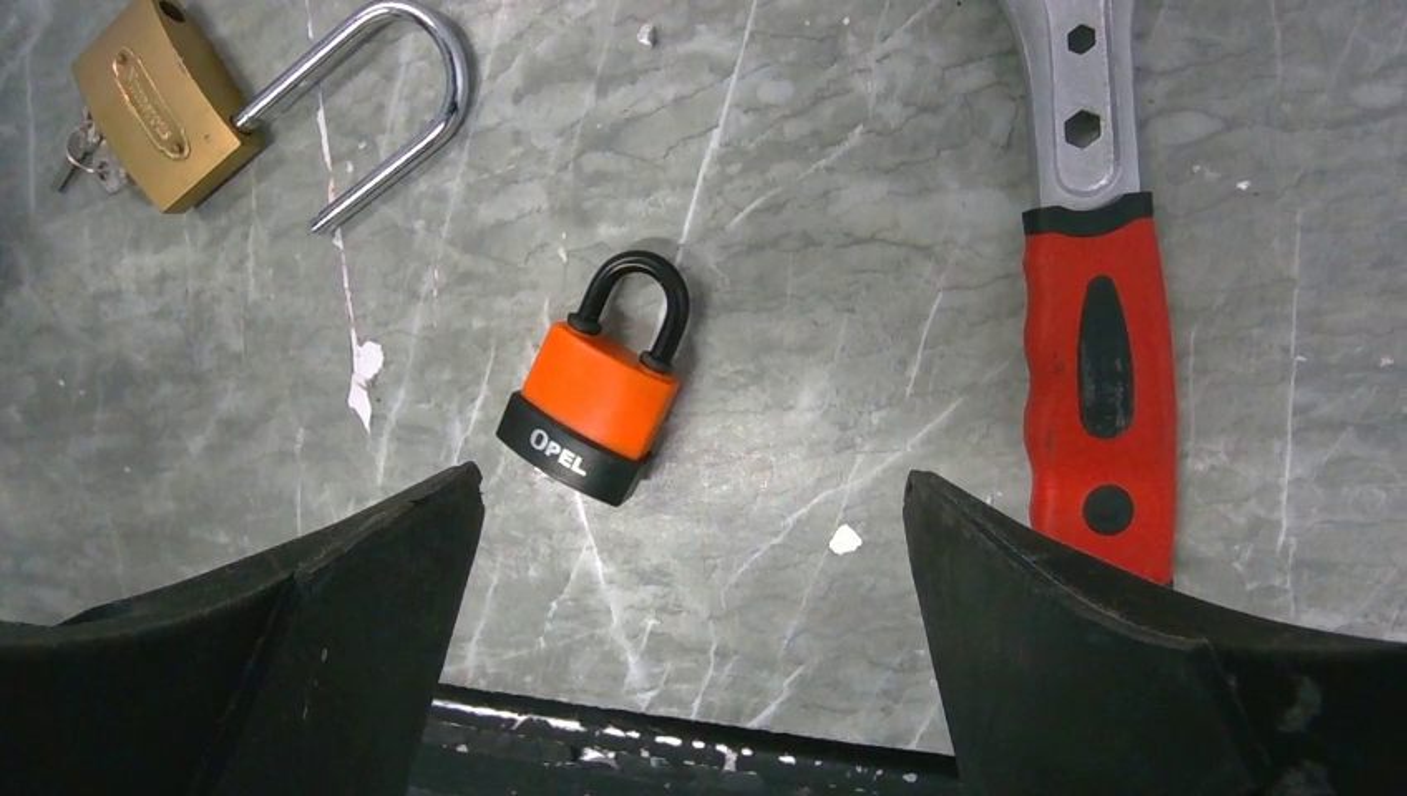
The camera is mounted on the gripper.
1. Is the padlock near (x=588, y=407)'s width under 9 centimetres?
Yes.
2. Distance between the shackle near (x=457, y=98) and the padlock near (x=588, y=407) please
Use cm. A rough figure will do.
10 centimetres.
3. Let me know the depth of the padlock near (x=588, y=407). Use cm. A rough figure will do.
21 centimetres.
